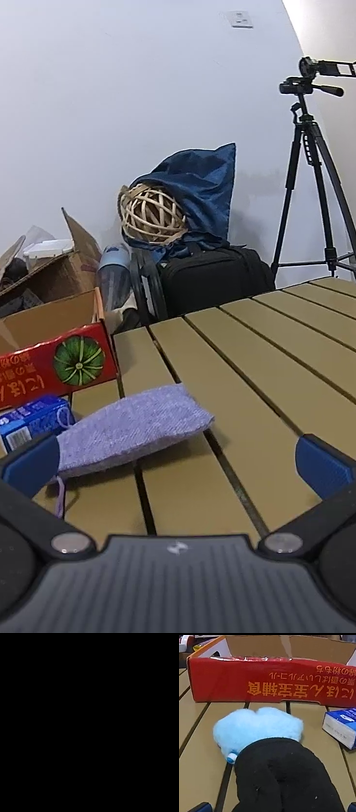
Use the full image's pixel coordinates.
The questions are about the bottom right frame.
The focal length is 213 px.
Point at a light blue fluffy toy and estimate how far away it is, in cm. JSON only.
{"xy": [258, 728], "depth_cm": 19.0}
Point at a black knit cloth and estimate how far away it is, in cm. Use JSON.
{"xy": [282, 797], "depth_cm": 12.3}
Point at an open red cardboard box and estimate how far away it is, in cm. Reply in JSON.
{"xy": [296, 686], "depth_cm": 29.1}
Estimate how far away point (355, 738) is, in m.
0.216
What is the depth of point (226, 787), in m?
0.183
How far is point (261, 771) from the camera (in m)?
0.134
